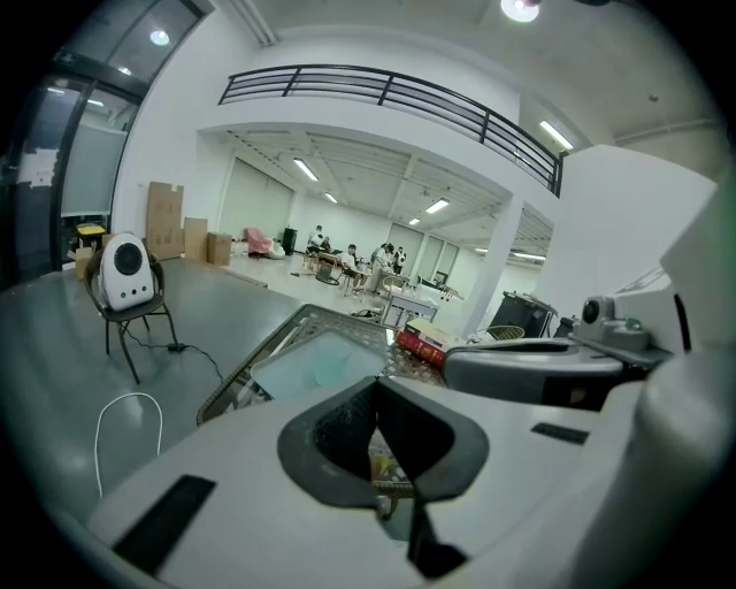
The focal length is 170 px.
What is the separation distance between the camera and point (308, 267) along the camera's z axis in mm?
5309

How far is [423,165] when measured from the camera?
2455 mm

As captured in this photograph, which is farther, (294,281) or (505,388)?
(294,281)

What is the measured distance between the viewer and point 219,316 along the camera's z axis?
142.8 centimetres

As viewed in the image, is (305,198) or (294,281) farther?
(305,198)

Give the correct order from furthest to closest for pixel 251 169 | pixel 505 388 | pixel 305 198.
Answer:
pixel 305 198 > pixel 251 169 > pixel 505 388

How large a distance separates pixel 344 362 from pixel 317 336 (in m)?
0.223

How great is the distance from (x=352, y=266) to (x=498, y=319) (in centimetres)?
325.3

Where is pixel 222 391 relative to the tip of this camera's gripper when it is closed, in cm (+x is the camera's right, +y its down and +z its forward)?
(-29.5, 13.7, 14.1)

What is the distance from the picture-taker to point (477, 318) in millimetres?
2271

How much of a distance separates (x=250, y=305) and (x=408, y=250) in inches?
189.33

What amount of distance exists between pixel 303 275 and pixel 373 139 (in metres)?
3.503

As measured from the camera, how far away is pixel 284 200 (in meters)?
5.479

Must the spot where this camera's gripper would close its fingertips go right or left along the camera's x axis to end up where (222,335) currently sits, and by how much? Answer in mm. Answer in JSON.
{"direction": "left", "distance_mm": 1306}

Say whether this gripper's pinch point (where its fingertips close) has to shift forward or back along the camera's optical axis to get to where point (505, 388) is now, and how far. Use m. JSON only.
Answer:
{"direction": "back", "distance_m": 0.034}

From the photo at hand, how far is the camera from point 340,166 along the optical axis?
11.299 ft

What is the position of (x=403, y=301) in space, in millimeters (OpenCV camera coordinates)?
(443, 107, 2310)

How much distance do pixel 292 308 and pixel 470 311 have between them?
97.55 inches

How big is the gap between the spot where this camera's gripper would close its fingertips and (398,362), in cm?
50.8

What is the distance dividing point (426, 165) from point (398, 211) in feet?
8.812

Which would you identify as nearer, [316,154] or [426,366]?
[426,366]

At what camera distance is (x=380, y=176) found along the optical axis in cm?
348.6

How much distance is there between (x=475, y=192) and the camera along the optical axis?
2.734 m

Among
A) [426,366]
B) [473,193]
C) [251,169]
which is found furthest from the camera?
[251,169]

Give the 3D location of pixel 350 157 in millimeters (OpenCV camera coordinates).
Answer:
(-398, -2738, 2930)

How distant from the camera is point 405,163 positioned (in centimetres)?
266.2

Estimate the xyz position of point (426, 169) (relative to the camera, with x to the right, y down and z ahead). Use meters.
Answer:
(0.976, -2.176, 2.581)
